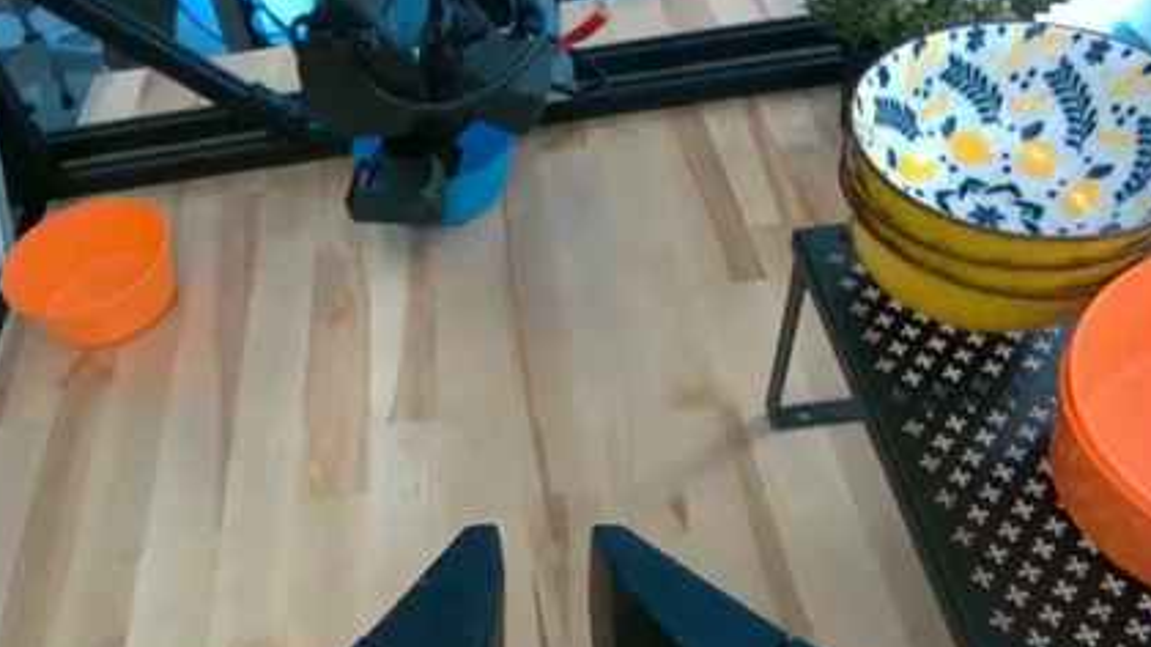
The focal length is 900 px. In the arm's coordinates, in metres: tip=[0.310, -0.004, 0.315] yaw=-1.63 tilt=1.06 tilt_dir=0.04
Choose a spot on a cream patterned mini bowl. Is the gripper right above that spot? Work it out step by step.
Cream patterned mini bowl: pixel (1037, 135)
Where the gripper would land: below the image
Gap right in the image ≈ 0.190 m
Gap up in the image ≈ 0.262 m
Image right, in the arm's axes = (cos(yaw), sin(yaw)) = (cos(-1.63), sin(-1.63)) = (-0.059, -0.998)
Image up, in the arm's axes = (-sin(yaw), cos(yaw)) = (0.998, -0.059)
Move = gap right * image right + gap up * image up = 0.190 * (-0.059, -0.998) + 0.262 * (0.998, -0.059) = (0.250, -0.205) m
New position = tip + move = (0.310, -0.004) + (0.250, -0.205) = (0.560, -0.209) m
Length of the move = sqrt(0.250^2 + (-0.205)^2) = 0.323 m
Lined up (within 0.02 m)? 0.323 >= 0.02, so no
